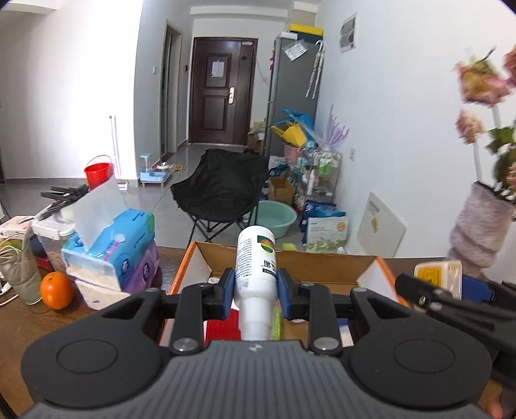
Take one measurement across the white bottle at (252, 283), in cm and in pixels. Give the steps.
True size ≈ 2.2 cm
Edge pixels: (235, 283), (276, 283)
Apparent size = 276 - 235 = 41 px
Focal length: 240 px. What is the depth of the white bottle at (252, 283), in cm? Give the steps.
Distance from the camera = focal length × true size / apparent size = 240 × 2.2 / 41 = 12.9 cm
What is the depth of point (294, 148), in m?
2.436
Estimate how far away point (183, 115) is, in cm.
396.5
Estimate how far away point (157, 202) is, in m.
2.277
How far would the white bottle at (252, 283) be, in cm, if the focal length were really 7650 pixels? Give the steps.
Distance from the camera = focal length × true size / apparent size = 7650 × 2.2 / 41 = 410.5 cm
